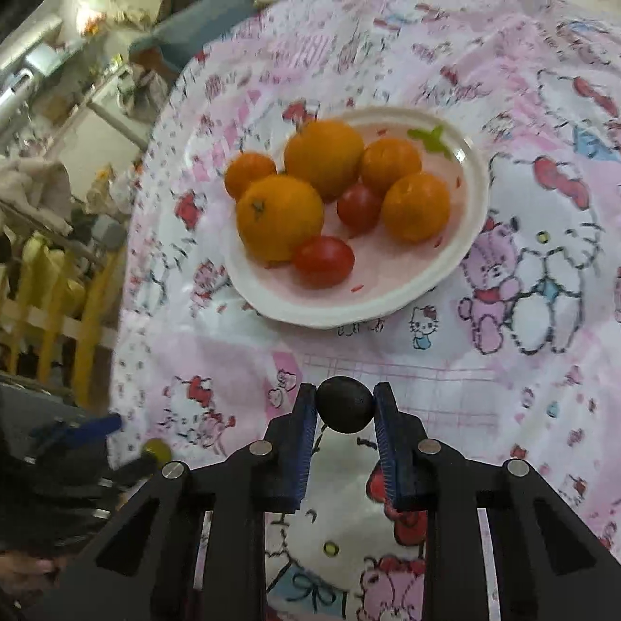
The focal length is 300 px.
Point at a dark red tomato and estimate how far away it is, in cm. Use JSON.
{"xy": [323, 262], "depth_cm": 17.8}
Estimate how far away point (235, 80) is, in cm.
31.1
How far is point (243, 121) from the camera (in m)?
0.28
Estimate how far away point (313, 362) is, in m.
0.18
